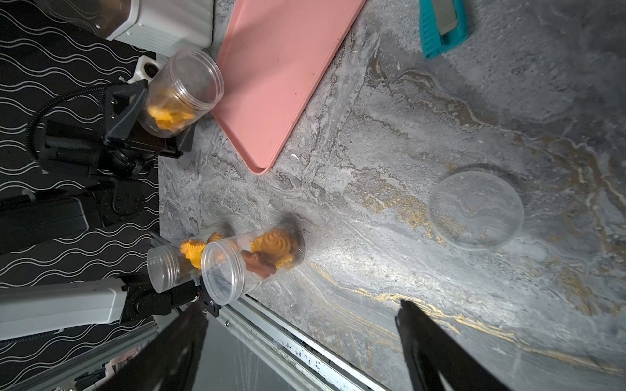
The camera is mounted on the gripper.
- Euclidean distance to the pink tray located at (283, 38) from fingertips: 33.3 cm
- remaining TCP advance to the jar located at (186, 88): 21.7 cm
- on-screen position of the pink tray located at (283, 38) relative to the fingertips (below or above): above
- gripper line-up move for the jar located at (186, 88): 14.1 cm to the left, 7.4 cm up
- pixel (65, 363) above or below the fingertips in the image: below
